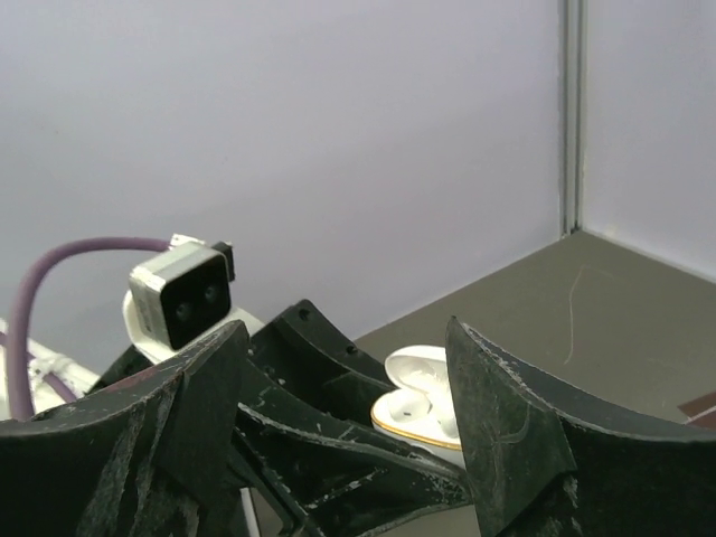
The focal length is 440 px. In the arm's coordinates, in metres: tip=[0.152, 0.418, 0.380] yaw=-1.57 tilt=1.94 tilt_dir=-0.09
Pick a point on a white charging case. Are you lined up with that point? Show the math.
White charging case: pixel (416, 414)
Going straight down, the gripper lands at: (379, 448)
Error right in the image ≈ 0.017 m
Error up in the image ≈ 0.009 m
Image right, in the arm's axes = (cos(yaw), sin(yaw)) = (cos(-1.57), sin(-1.57)) = (0.001, -1.000)
Image up, in the arm's axes = (-sin(yaw), cos(yaw)) = (1.000, 0.001)
Move = error right × image right + error up × image up = 0.017 × (0.001, -1.000) + 0.009 × (1.000, 0.001) = (0.009, -0.017) m
Target = tip + move = (0.152, 0.418) + (0.009, -0.017) = (0.161, 0.401) m
Distance to move = √(0.009² + (-0.017)²) = 0.019 m
Lined up (within 0.02 m)? 0.019 < 0.02, so yes
